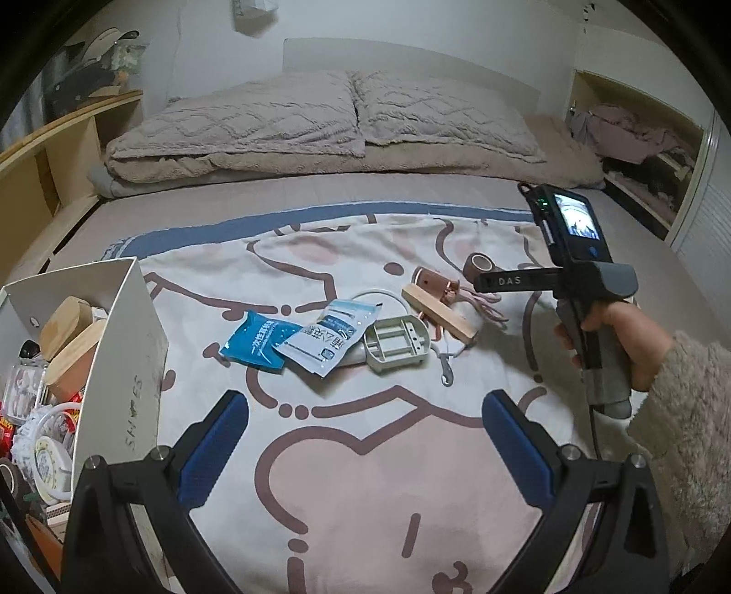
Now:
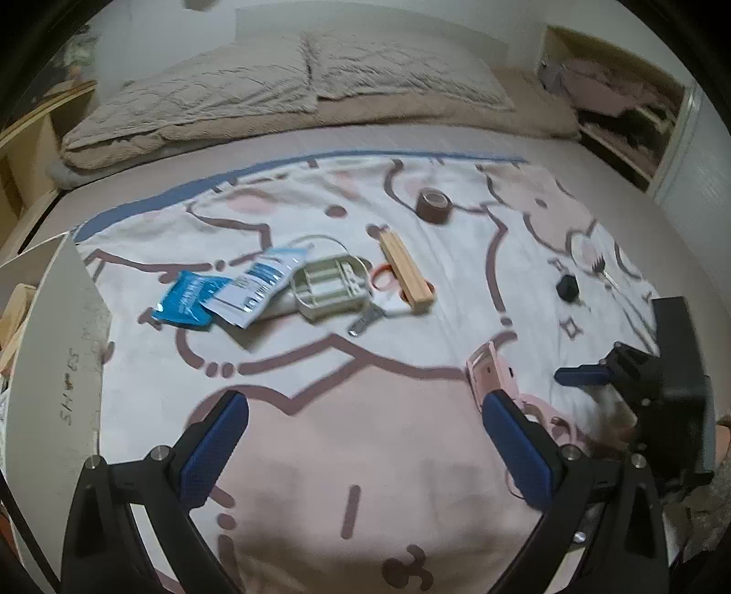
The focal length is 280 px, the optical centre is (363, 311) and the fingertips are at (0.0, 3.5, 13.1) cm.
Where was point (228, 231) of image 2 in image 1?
[292, 276]
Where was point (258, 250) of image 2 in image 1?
[323, 300]
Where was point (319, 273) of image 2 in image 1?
[386, 330]
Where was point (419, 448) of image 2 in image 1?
[468, 482]
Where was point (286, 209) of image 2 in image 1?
[347, 261]
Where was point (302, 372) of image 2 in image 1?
[370, 418]
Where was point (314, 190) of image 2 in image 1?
[373, 245]
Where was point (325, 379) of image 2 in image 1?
[391, 425]
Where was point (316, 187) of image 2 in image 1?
[376, 243]
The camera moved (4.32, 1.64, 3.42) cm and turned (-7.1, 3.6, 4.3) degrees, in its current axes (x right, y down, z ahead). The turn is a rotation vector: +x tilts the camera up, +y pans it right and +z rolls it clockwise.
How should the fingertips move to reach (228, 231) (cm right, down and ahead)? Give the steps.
In image 1: (292, 276)
Lens distortion: too large to triangulate
Depth ≈ 28.4 cm
Right of the camera ≈ -15.4 cm
Down from the camera ≈ -9.2 cm
Offset = (right, down, depth) - fingertips = (-15.4, -9.2, 28.4) - (0.0, 3.5, 13.1) = (-15.4, -12.7, 15.3) cm
Between the fingers? no
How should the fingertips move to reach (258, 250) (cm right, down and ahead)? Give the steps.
In image 1: (323, 300)
Lens distortion: too large to triangulate
Depth ≈ 27.6 cm
Right of the camera ≈ -11.1 cm
Down from the camera ≈ -6.5 cm
Offset = (right, down, depth) - fingertips = (-11.1, -6.5, 27.6) - (0.0, 3.5, 13.1) = (-11.1, -10.0, 14.5) cm
Between the fingers? no
